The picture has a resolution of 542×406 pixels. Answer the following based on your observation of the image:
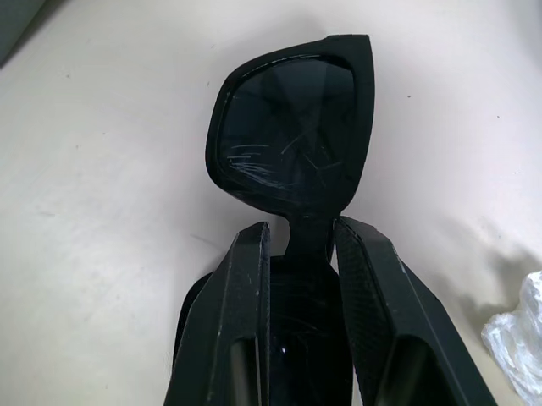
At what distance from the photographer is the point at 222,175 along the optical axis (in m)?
0.109

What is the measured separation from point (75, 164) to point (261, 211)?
70 mm

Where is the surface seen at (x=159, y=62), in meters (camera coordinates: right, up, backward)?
(-0.042, 0.054, -0.129)

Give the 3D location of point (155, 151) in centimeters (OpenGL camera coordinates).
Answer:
(-4.1, 1.8, -12.2)

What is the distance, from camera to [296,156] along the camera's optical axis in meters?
0.105

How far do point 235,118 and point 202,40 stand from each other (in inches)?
1.77

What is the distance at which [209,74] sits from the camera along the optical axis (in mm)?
128

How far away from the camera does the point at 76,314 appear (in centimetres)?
10.9

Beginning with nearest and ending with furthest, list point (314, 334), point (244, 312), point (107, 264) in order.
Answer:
point (244, 312)
point (314, 334)
point (107, 264)

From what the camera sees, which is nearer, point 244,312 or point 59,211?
point 244,312

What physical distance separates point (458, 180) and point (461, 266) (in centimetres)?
3.3

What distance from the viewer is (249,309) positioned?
6.2 cm

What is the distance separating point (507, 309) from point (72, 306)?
0.491ft

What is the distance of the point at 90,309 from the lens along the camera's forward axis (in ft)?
0.361

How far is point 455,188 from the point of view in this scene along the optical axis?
127 mm

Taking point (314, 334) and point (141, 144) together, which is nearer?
point (314, 334)

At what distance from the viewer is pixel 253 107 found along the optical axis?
0.111m
